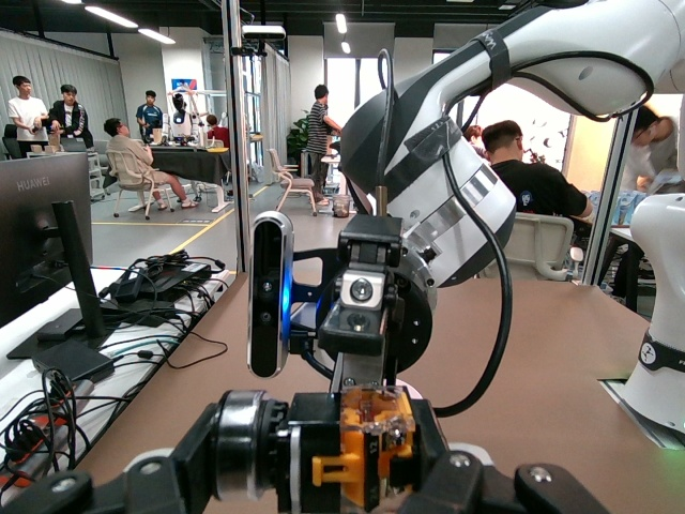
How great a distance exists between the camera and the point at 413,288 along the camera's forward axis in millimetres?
298

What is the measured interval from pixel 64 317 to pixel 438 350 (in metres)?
1.000

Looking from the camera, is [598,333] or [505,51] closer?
[505,51]

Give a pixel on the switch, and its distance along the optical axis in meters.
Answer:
[364, 455], 0.122 meters

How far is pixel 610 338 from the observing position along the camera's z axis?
1068mm

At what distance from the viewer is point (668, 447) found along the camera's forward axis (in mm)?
699

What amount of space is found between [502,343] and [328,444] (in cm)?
25.7

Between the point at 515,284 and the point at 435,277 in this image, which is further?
the point at 515,284

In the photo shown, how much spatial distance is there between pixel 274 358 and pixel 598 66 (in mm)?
422

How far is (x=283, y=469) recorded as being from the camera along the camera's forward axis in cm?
12.3

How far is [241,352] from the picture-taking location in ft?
3.216

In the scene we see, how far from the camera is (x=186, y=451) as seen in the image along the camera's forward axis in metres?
0.122

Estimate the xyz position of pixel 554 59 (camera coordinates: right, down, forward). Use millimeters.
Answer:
(210, -203, 413)

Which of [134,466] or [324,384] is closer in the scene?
[134,466]

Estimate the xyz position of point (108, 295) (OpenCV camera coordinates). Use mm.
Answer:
(-724, 101, 1257)

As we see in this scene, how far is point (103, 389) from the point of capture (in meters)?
0.838

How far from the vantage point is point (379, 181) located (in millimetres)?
351

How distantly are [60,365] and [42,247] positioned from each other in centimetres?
29.6
